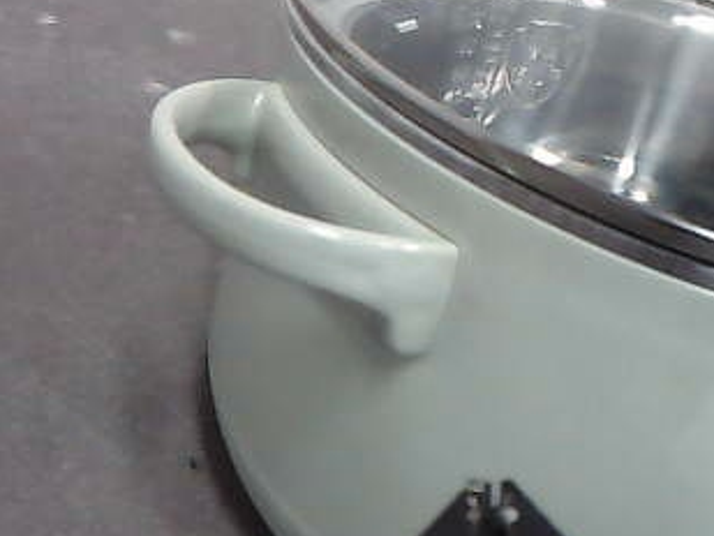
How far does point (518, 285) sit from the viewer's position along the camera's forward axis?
0.602ft

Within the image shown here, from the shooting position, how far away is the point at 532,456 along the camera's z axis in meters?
0.19

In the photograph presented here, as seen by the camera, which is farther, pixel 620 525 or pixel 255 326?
pixel 255 326

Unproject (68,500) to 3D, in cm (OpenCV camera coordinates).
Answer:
(-7.6, 6.2, 28.9)

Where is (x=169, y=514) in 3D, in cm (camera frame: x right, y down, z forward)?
(-5.0, 6.6, 29.0)

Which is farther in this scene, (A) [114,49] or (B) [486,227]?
(A) [114,49]

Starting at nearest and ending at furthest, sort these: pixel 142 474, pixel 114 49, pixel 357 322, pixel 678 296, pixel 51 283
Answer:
pixel 678 296
pixel 357 322
pixel 142 474
pixel 51 283
pixel 114 49

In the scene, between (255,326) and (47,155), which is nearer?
(255,326)

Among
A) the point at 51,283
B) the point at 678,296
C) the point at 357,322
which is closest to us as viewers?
the point at 678,296

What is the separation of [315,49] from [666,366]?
0.317 feet

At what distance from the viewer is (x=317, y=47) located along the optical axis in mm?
218

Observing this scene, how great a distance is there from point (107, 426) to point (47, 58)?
0.847 ft

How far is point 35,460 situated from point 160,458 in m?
0.03

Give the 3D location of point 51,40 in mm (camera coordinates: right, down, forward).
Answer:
(-146, -110, 537)

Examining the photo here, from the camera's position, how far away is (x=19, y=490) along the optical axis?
288mm

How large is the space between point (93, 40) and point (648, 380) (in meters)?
0.43

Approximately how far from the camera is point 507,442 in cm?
19.6

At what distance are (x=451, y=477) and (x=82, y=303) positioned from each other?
192mm

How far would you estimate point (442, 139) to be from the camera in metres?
0.19

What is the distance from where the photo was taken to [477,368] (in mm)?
195

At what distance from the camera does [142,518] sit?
0.29 m

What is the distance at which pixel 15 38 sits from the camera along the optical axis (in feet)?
1.74

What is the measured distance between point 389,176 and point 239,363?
0.255ft
